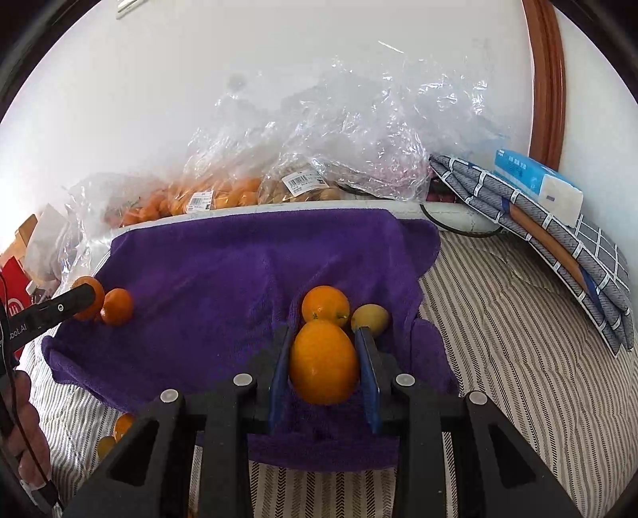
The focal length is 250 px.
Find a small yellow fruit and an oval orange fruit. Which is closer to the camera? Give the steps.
Small yellow fruit: pixel (371, 315), depth ≈ 15.0 cm
Oval orange fruit: pixel (324, 364), depth ≈ 9.6 cm
Comparison: 9.6 < 15.0
Answer: oval orange fruit
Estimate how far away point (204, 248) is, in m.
0.249
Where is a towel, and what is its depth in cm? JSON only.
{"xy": [211, 286], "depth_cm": 20.8}
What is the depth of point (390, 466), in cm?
9.1
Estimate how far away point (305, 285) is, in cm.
19.1
